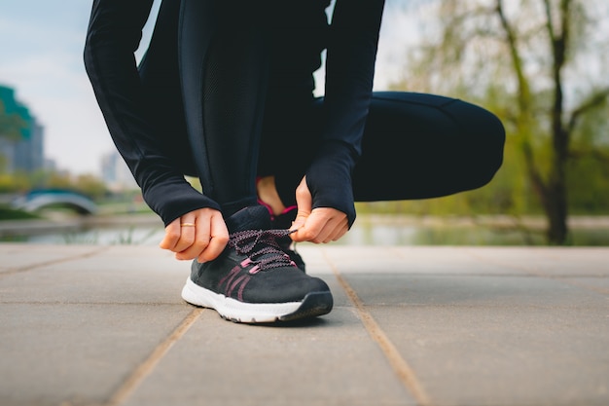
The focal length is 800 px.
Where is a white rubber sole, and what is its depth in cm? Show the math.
Position in the image: (238, 307)
Opposite edges: (182, 295), (328, 311)
Apparent span = √((328 − 182)² + (311 − 295)²) = 147 px
Actual span ≈ 19.4 cm
Depth = focal length × actual span / apparent span = 800 × 19.4 / 147 = 105.6 cm
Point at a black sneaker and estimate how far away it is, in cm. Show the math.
Position in the image: (256, 276)
Opposite edges: (194, 261), (332, 304)
Apparent span = √((332 − 194)² + (304 − 261)²) = 145 px
Actual span ≈ 19.6 cm
Depth = focal length × actual span / apparent span = 800 × 19.6 / 145 = 108.1 cm
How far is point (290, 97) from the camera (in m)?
1.348
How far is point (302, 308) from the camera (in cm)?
101.5
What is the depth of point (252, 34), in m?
1.131
